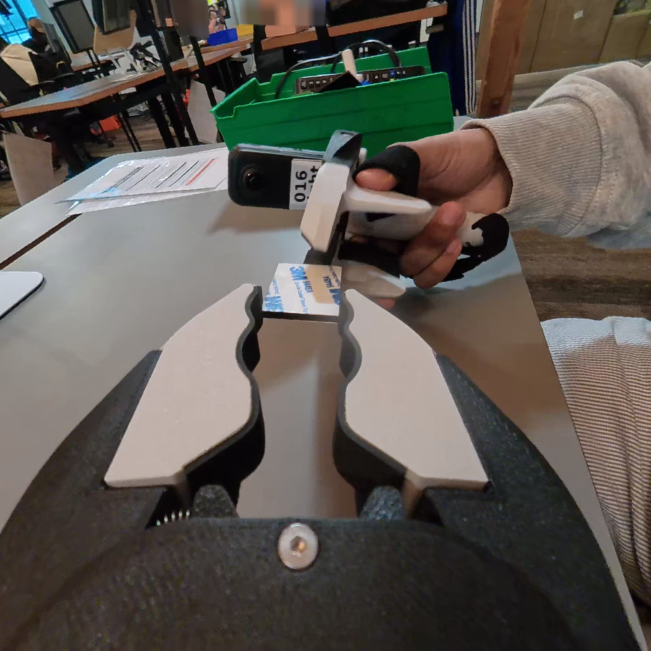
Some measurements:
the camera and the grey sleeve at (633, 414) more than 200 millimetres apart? yes
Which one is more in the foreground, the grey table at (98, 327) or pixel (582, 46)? the grey table at (98, 327)
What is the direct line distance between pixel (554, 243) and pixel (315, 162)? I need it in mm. roughly 1552 millimetres
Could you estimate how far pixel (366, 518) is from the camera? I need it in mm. roughly 57 millimetres
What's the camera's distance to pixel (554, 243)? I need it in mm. roughly 1464 millimetres
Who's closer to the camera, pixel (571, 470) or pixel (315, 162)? pixel (571, 470)
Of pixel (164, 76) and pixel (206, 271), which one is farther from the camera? pixel (164, 76)
